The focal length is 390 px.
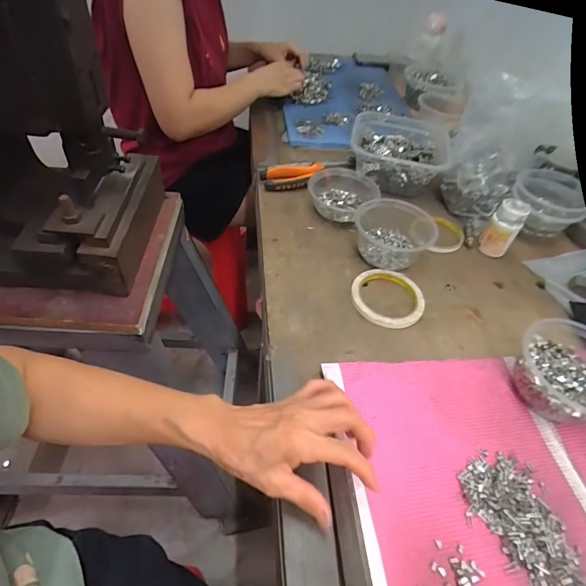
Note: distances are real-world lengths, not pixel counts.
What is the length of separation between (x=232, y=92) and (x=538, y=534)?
31.91 inches

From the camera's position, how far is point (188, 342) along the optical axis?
1112mm

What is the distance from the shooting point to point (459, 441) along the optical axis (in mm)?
393

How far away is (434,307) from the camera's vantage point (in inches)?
20.85

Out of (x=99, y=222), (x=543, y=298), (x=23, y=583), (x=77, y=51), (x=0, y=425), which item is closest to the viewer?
(x=0, y=425)

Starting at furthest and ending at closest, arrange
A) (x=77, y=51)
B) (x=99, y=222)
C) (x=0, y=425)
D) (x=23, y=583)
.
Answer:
(x=99, y=222) → (x=77, y=51) → (x=23, y=583) → (x=0, y=425)

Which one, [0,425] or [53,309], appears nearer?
[0,425]

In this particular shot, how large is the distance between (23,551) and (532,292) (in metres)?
0.68

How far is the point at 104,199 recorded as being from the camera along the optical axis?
1.731ft

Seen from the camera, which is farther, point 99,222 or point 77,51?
point 99,222

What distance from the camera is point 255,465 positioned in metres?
0.32

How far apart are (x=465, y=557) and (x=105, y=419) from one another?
0.33 meters

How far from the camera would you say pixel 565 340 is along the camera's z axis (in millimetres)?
447

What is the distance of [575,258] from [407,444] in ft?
1.42

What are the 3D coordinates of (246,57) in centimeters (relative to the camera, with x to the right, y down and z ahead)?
(-11.6, -59.0, 97.0)

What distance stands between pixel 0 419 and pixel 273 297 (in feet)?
1.00

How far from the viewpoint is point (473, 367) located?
0.46 m

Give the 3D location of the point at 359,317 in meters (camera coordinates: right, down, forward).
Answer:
(0.087, 0.032, 0.503)

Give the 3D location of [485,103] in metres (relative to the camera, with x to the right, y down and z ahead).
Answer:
(0.281, -0.278, 0.566)

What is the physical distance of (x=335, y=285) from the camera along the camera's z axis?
0.53m

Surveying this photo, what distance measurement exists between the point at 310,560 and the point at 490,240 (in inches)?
19.71

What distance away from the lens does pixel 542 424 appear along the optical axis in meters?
0.41

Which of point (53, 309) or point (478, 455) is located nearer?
point (478, 455)
